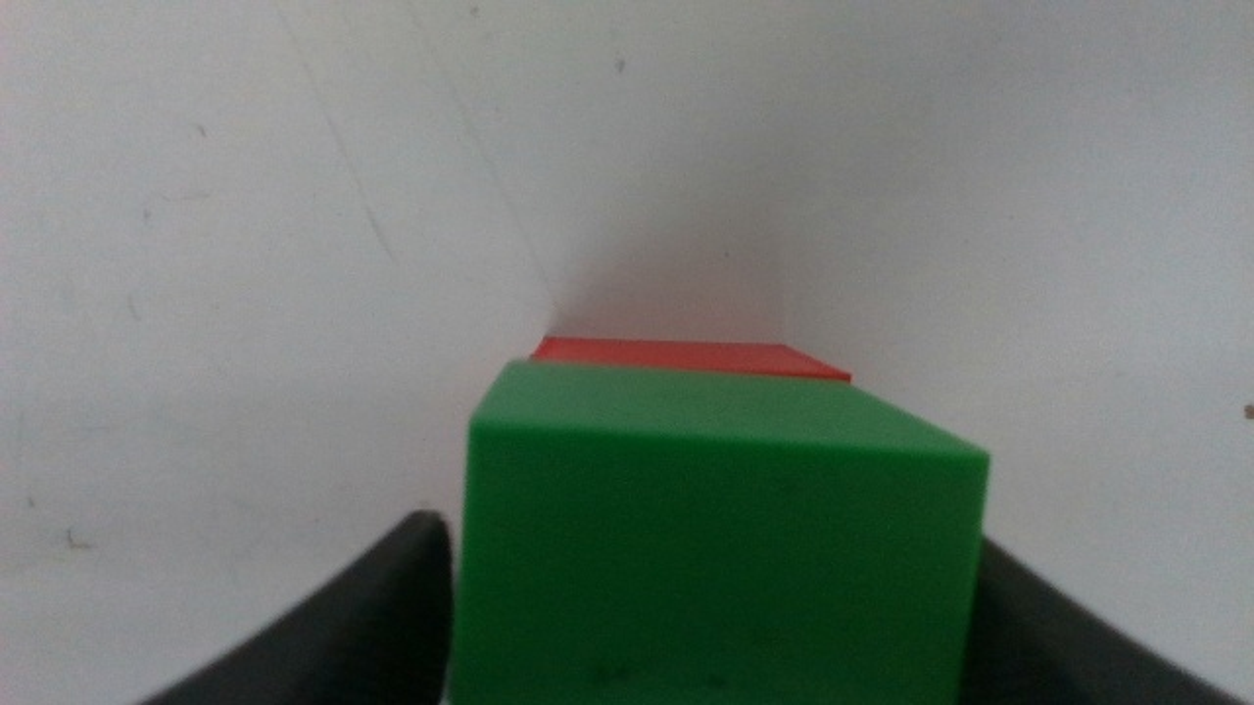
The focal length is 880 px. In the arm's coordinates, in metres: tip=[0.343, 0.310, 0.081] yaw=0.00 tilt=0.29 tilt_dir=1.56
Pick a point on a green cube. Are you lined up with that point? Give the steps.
Green cube: pixel (720, 525)
Going straight down, the gripper lands at: (676, 587)
Gap right in the image ≈ 0.003 m
Gap up in the image ≈ 0.016 m
Image right, in the arm's axes = (cos(yaw), sin(yaw)) = (cos(0.00), sin(0.00)) = (1.000, 0.000)
Image up, in the arm's axes = (-sin(yaw), cos(yaw)) = (0.000, 1.000)
Move = gap right × image right + gap up × image up = 0.003 × (1.000, 0.000) + 0.016 × (0.000, 1.000) = (0.003, 0.016) m
Goal = tip + move = (0.343, 0.310) + (0.003, 0.016) = (0.346, 0.326) m
Length of the move = √(0.003² + 0.016²) = 0.016 m
Lined up (within 0.02 m)? 0.016 < 0.02, so yes
